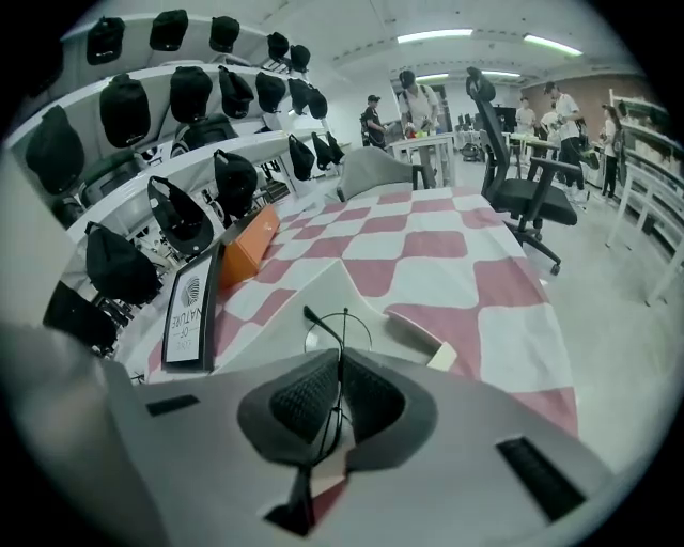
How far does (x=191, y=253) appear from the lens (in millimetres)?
369

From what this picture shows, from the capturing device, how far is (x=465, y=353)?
9.8 cm

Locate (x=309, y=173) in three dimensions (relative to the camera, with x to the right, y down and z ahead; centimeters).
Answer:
(-18.4, -56.2, 83.8)

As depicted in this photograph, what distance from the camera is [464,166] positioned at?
2.63 m

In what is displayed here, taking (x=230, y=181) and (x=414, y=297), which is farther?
(x=230, y=181)

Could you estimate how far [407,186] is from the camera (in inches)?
36.96

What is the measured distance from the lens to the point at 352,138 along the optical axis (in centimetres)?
349.8

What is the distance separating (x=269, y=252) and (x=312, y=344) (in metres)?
0.28

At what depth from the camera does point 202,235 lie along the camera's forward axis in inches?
15.63

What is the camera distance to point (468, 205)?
0.24 meters

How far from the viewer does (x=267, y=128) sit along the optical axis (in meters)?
1.06

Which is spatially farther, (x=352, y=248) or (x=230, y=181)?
(x=230, y=181)

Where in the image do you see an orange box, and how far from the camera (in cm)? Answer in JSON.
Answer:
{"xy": [248, 245], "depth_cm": 28.1}

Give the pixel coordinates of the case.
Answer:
(322,287)

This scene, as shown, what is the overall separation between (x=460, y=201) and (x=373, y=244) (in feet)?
0.68

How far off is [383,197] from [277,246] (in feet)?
0.97

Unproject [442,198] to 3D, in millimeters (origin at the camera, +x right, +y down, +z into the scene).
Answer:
(215, -154, 290)

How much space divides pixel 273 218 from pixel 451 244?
1.427 feet

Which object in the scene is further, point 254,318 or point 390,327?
point 254,318
